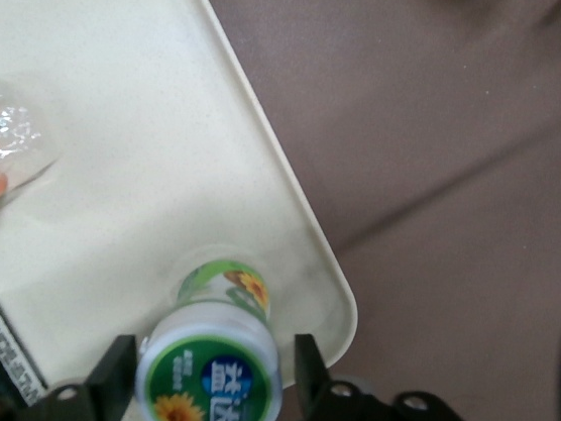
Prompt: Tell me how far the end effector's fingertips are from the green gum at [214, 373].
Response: 2.1 centimeters.

